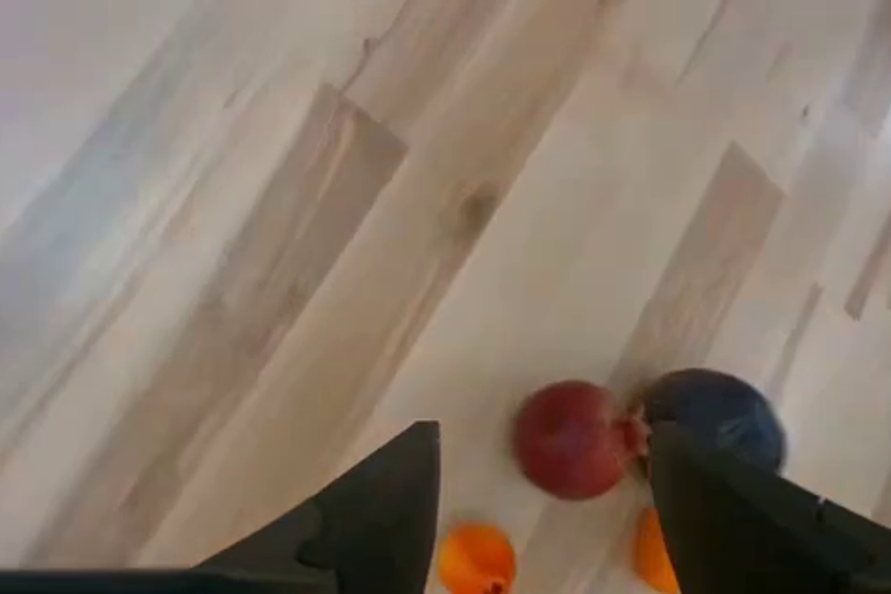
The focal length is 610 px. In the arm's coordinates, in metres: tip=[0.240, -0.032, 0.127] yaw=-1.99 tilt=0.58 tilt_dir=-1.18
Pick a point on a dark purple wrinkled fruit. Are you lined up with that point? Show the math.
Dark purple wrinkled fruit: pixel (703, 400)
Going straight down, the gripper lands at: (381, 411)
Offset right in the picture ≈ 0.121 m
Offset up in the picture ≈ 0.004 m
Picture right, in the arm's axes = (cos(yaw), sin(yaw)) = (cos(-1.99), sin(-1.99)) = (-0.407, -0.913)
Picture up, in the arm's axes = (-sin(yaw), cos(yaw)) = (0.913, -0.407)
Move = offset right × picture right + offset up × picture up = 0.121 × (-0.407, -0.913) + 0.004 × (0.913, -0.407) = (-0.046, -0.112) m
Target = tip + move = (0.240, -0.032) + (-0.046, -0.112) = (0.194, -0.144) m
Length of the move = √((-0.046)² + (-0.112)²) = 0.121 m
Lined up (within 0.02 m)? 0.121 ≥ 0.02, so no
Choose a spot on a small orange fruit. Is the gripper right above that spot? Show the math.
Small orange fruit: pixel (479, 563)
Going straight down, the gripper lands at: (381, 411)
Offset right in the picture ≈ 0.032 m
Offset up in the picture ≈ -0.057 m
Picture right, in the arm's axes = (cos(yaw), sin(yaw)) = (cos(-1.99), sin(-1.99)) = (-0.407, -0.913)
Picture up, in the arm's axes = (-sin(yaw), cos(yaw)) = (0.913, -0.407)
Move = offset right × picture right + offset up × picture up = 0.032 × (-0.407, -0.913) + (-0.057) × (0.913, -0.407) = (-0.065, -0.006) m
Target = tip + move = (0.240, -0.032) + (-0.065, -0.006) = (0.175, -0.038) m
Length of the move = √((-0.065)² + (-0.006)²) = 0.065 m
Lined up (within 0.02 m)? 0.065 ≥ 0.02, so no
